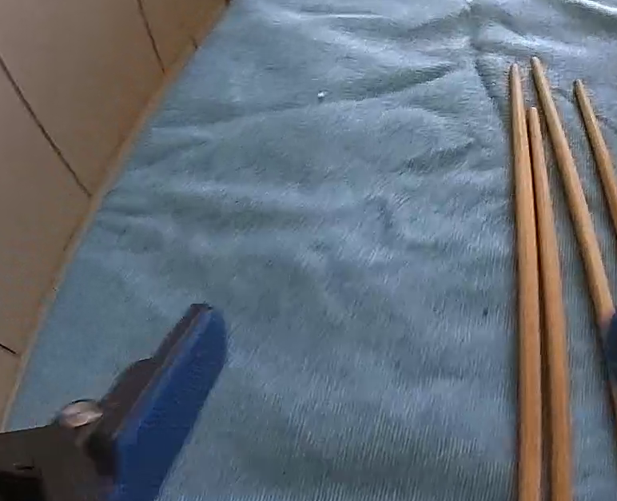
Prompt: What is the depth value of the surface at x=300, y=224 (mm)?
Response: That's 195 millimeters.

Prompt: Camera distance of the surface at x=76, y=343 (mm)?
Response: 181 millimeters from the camera.

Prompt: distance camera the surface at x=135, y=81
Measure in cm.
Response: 109.5 centimeters or so.

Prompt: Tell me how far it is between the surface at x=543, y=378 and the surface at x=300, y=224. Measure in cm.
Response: Straight line: 10.9 centimeters.

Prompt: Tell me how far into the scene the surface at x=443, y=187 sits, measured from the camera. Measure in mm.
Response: That's 199 millimeters.

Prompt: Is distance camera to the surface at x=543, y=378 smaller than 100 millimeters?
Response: No.

